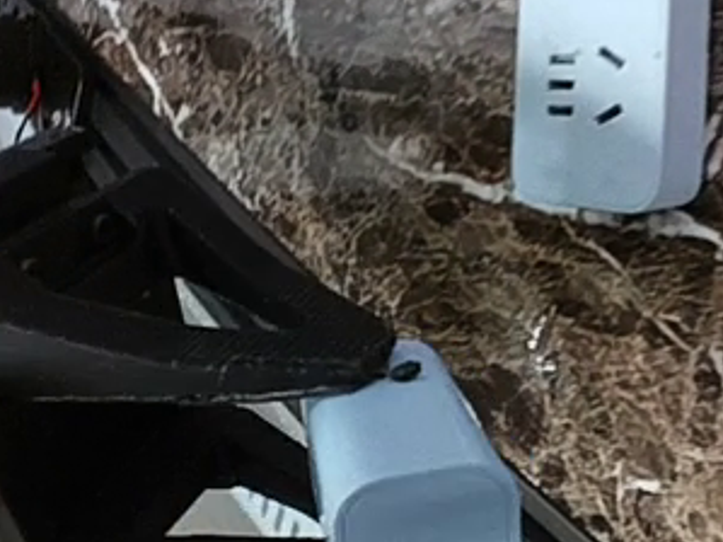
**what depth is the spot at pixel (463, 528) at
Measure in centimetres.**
11.1 centimetres

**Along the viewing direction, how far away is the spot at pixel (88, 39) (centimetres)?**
47.8 centimetres

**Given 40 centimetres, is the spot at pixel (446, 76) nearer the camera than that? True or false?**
true

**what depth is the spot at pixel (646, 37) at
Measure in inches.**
6.9 inches

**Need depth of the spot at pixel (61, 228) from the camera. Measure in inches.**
6.1 inches

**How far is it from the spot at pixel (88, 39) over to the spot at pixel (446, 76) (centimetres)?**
30.3 centimetres

